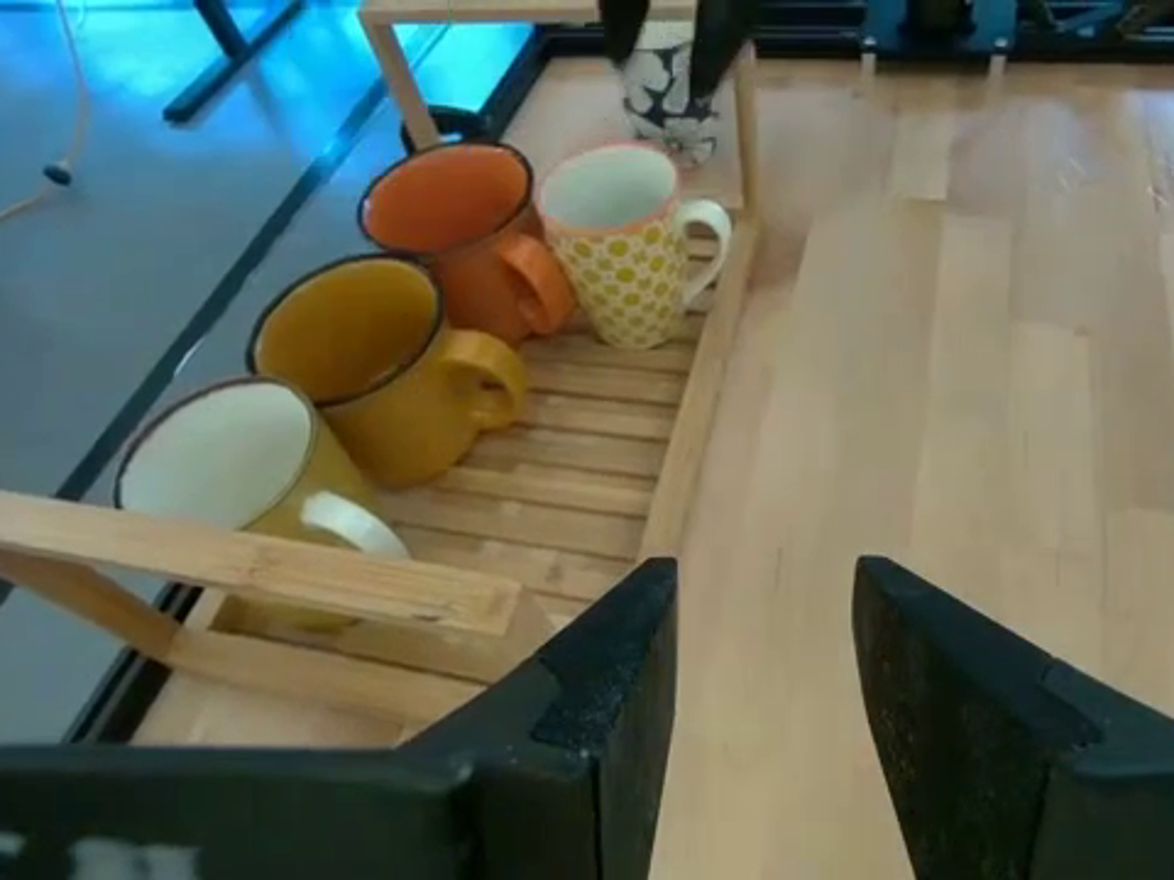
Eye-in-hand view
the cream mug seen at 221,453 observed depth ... 0.370 meters
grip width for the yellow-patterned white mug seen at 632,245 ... 0.116 meters
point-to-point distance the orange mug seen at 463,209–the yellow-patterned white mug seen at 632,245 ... 0.150 meters
